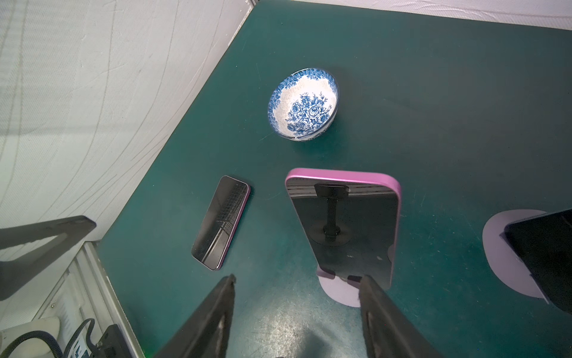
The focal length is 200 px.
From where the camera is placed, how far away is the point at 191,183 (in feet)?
1.396

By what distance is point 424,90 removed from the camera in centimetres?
30.9

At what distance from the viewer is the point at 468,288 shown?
224 millimetres

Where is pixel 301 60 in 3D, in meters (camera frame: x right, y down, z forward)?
(0.011, -0.220, 0.420)

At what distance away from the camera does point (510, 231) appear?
18.4cm

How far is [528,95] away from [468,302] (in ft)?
0.839

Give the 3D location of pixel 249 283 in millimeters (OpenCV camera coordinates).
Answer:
(-74, 164, 315)

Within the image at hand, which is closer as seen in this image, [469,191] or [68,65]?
[469,191]

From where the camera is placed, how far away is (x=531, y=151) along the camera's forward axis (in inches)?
9.47

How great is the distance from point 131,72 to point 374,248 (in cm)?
55.0

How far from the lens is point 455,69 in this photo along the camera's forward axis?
302 mm

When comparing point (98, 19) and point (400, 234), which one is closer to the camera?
point (400, 234)

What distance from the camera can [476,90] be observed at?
0.926 feet

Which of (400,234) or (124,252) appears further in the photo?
(124,252)

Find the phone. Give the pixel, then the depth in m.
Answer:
[343, 223], 0.143 m

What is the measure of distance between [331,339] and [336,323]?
1.9 centimetres

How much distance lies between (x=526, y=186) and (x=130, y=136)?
0.704 m

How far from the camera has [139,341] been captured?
0.354 m
